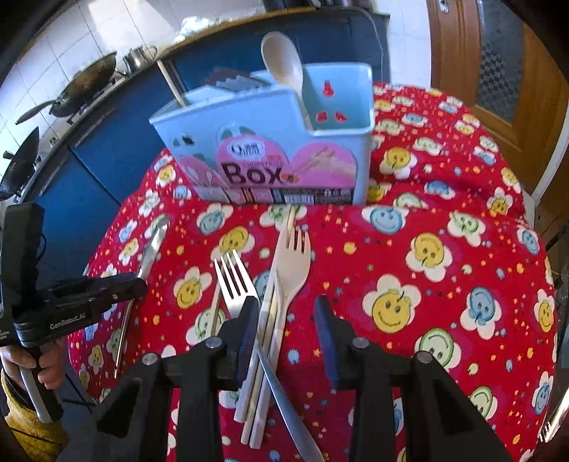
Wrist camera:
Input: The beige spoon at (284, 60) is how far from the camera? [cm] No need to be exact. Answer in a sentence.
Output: Seen from the camera, the beige spoon at (284, 60) lies at a depth of 13 centimetres.
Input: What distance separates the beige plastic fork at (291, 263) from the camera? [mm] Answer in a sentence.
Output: The beige plastic fork at (291, 263) has a depth from the camera of 159 millimetres.
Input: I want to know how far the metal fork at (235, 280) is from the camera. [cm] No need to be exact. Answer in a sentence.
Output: From the viewpoint of this photo, the metal fork at (235, 280) is 17 centimetres away.
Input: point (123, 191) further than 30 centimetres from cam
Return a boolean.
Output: true
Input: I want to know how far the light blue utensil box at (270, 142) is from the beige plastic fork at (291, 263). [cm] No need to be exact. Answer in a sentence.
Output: A straight line from the light blue utensil box at (270, 142) to the beige plastic fork at (291, 263) would be 9 centimetres long.
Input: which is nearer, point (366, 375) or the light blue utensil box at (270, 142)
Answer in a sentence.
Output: Of point (366, 375) and the light blue utensil box at (270, 142), the one in front from the camera's view is point (366, 375).
